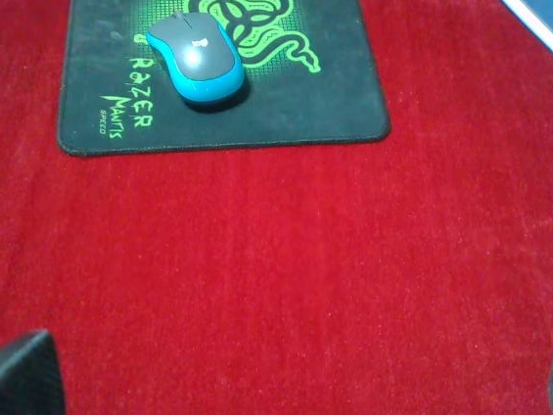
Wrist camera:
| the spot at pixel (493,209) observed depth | 414 mm |
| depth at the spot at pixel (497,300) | 377 mm |
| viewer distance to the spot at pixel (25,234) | 390 mm |
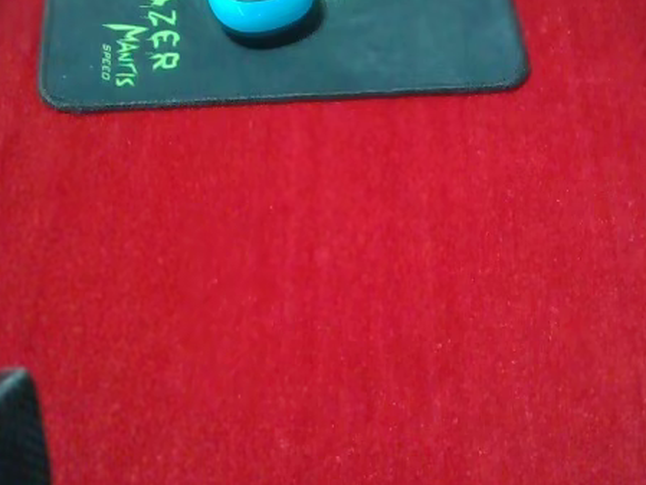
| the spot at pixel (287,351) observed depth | 367 mm |
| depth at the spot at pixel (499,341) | 369 mm |
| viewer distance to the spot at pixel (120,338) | 371 mm |
